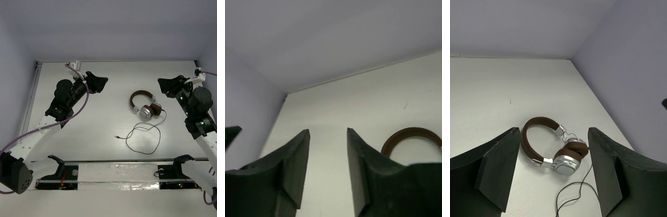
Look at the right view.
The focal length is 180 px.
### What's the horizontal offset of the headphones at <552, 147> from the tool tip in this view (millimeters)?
18 mm to the left or so.

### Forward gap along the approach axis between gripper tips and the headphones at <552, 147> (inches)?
Approx. 6.9 in.

